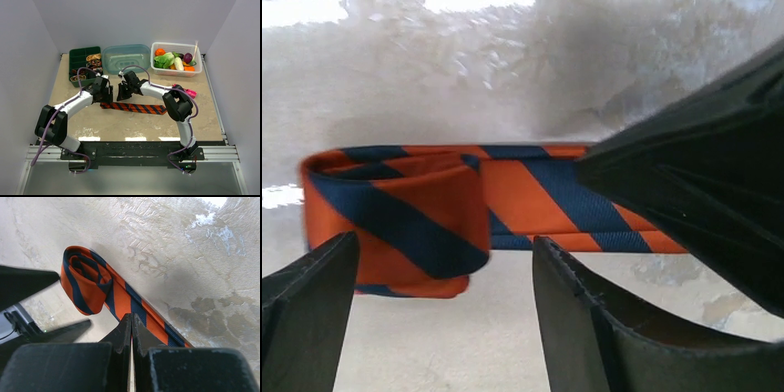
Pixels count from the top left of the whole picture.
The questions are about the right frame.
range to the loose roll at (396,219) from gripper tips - 2 centimetres.
